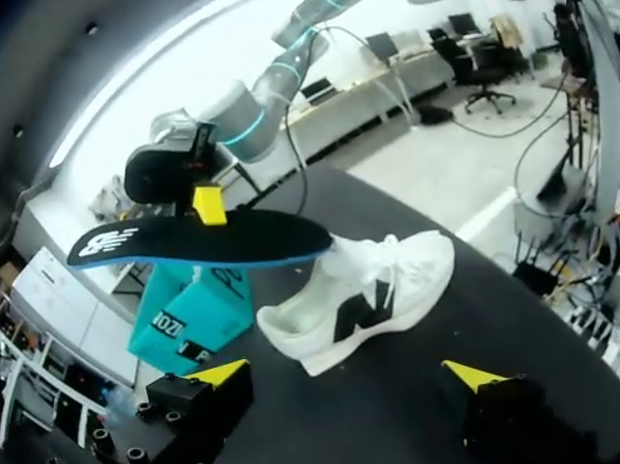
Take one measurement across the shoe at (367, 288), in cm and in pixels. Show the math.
Actual span ≈ 26.1 cm
Endpoints: (295, 359), (426, 232)
Apparent span = sqrt((426 - 295)^2 + (359 - 232)^2) = 182 px
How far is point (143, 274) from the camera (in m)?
2.887
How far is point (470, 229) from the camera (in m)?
1.416
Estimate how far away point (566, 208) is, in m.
0.766
